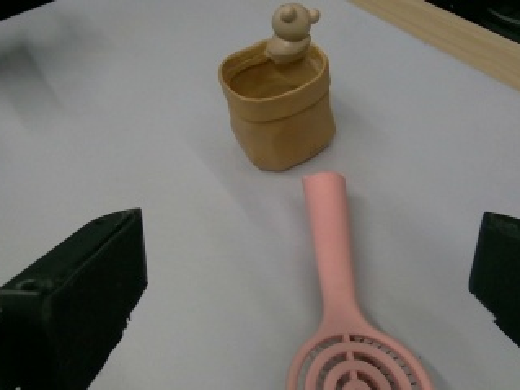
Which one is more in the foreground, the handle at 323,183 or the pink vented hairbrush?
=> the pink vented hairbrush
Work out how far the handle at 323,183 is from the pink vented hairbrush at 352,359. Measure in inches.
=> 4.3 inches
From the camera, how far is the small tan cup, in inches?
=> 9.2 inches
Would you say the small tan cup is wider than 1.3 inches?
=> yes
